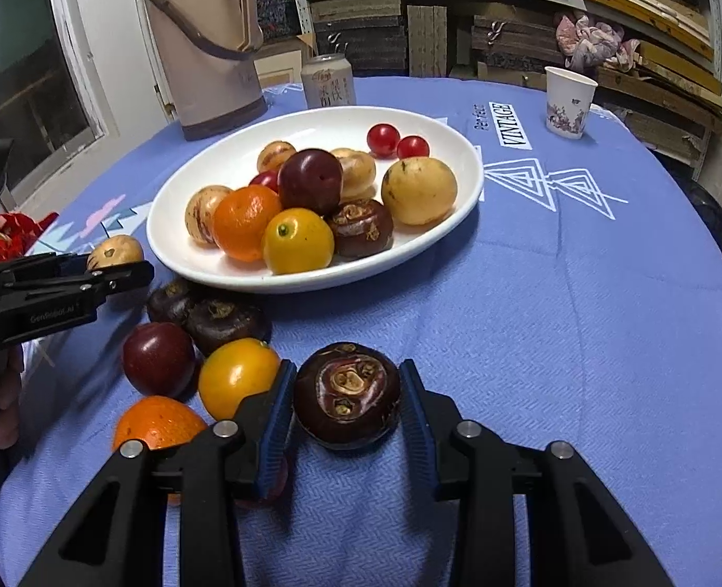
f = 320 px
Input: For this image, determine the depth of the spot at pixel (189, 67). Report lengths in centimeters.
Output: 33.5 centimeters
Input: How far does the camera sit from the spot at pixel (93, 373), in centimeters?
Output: 15.2 centimeters
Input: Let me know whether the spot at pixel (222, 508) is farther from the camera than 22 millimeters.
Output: yes
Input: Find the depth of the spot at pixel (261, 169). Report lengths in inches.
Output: 8.8 inches
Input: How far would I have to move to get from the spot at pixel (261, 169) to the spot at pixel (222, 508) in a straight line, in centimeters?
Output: 22.8 centimeters
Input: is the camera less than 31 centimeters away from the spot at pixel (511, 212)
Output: yes
